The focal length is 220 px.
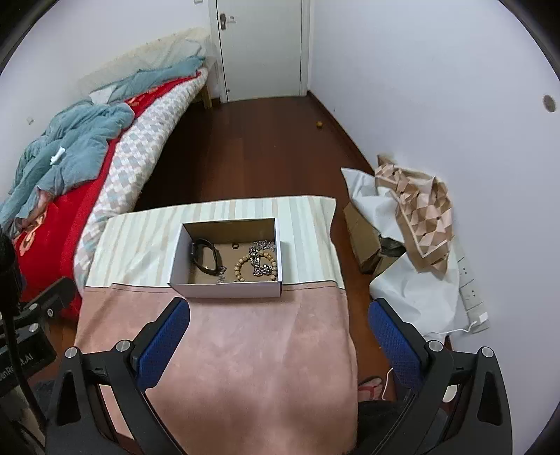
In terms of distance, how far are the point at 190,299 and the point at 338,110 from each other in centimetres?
164.1

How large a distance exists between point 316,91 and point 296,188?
4.420ft

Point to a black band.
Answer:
(203, 257)

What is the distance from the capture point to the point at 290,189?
45.61 inches

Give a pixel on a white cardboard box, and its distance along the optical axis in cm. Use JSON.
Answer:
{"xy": [228, 289], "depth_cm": 32.5}

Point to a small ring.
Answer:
[235,246]

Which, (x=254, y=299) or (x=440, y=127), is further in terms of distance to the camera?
(x=440, y=127)

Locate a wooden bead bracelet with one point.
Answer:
(242, 268)

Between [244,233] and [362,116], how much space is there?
3.838 feet

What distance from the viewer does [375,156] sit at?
3.543ft

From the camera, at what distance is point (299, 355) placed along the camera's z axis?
0.309 metres

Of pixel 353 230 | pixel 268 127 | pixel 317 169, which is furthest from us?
pixel 268 127

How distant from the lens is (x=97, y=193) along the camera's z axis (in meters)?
0.485

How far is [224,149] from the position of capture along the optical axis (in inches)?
54.89

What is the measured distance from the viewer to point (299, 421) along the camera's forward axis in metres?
0.244

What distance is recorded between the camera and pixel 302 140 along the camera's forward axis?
1.453 m

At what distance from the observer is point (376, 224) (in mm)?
743

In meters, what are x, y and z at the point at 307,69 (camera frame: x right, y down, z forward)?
(0.302, -1.773, 1.739)

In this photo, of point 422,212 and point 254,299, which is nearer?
point 254,299

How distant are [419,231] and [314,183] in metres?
0.674

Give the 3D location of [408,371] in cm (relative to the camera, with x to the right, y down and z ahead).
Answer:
(5.3, 5.4, 6.3)
